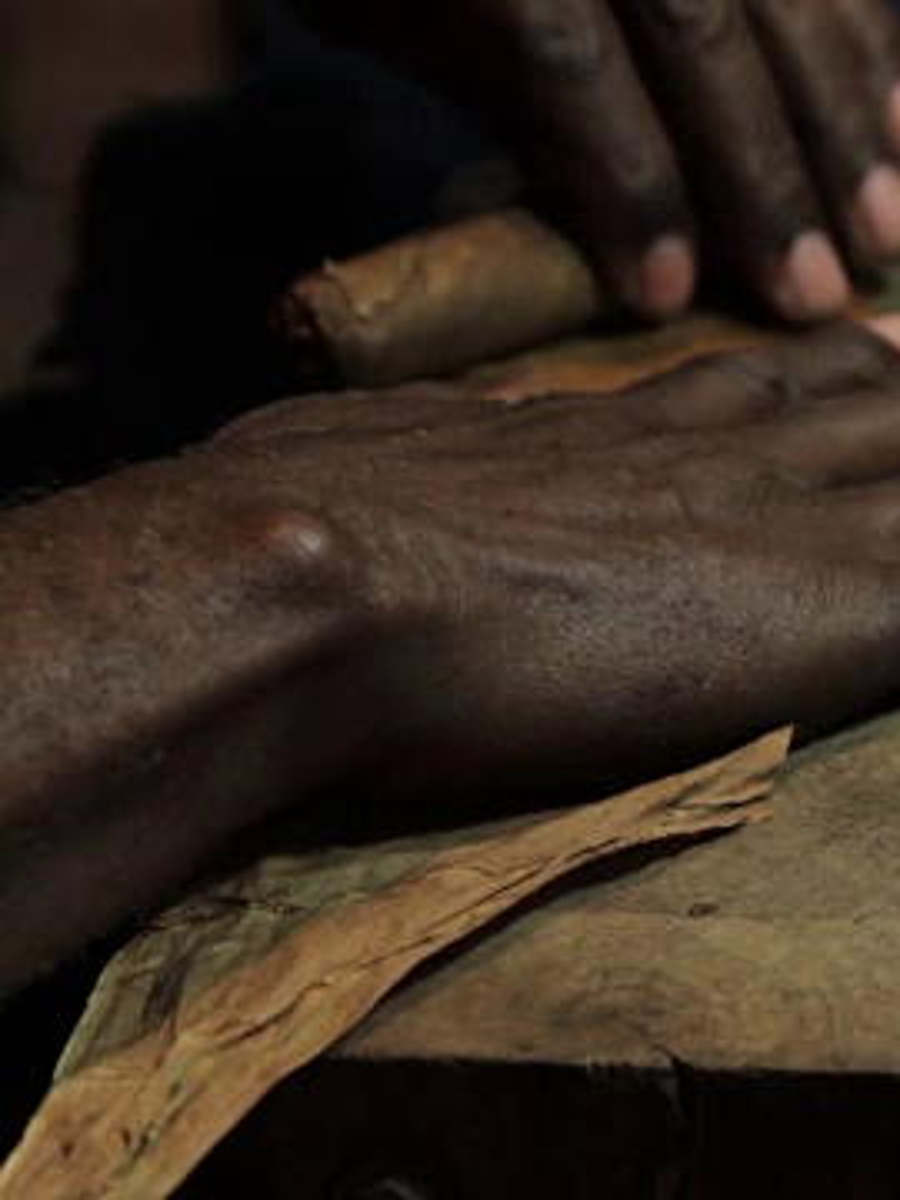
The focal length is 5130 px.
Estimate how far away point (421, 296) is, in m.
0.925
